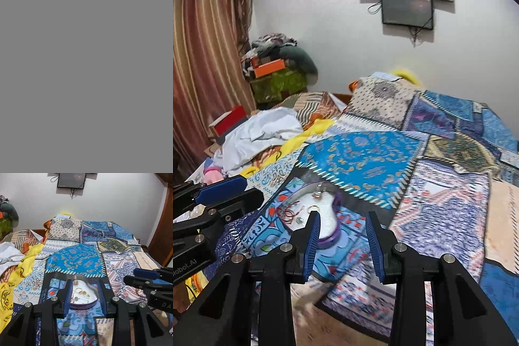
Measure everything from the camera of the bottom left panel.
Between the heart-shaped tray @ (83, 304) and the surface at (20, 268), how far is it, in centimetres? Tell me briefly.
They're about 34.2 cm apart.
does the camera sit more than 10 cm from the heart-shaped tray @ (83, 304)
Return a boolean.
True
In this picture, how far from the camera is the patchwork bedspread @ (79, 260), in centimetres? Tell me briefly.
Close to 35.7 cm.
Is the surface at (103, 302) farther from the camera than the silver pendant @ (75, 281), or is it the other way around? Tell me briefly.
It would be the silver pendant @ (75, 281).
